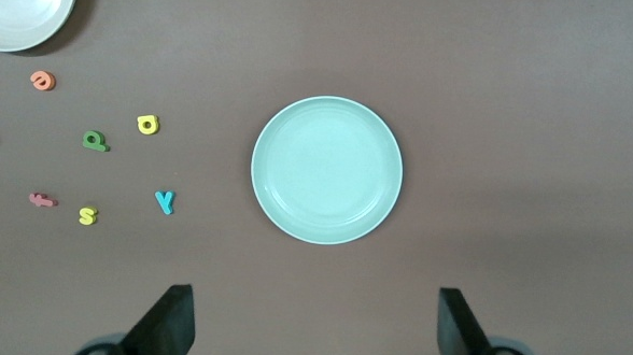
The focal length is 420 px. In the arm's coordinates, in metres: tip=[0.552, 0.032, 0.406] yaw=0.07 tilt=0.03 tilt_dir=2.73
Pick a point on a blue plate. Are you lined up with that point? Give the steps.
Blue plate: at (326, 160)
Where the gripper would land: (344, 159)
Error right in the picture ≈ -0.023 m
Error up in the picture ≈ -0.001 m
Picture right, in the arm's axes = (cos(yaw), sin(yaw)) = (cos(0.07), sin(0.07)) = (0.998, 0.070)
Picture up, in the arm's axes = (-sin(yaw), cos(yaw)) = (-0.070, 0.998)
Move = error right × picture right + error up × picture up = -0.023 × (0.998, 0.070) + (-0.001) × (-0.070, 0.998) = (-0.023, -0.003) m
New position = tip + move = (0.552, 0.032) + (-0.023, -0.003) = (0.529, 0.029) m
Distance to move = √((-0.023)² + (-0.003)²) = 0.023 m
Lined up (within 0.02 m)? 0.023 ≥ 0.02, so no
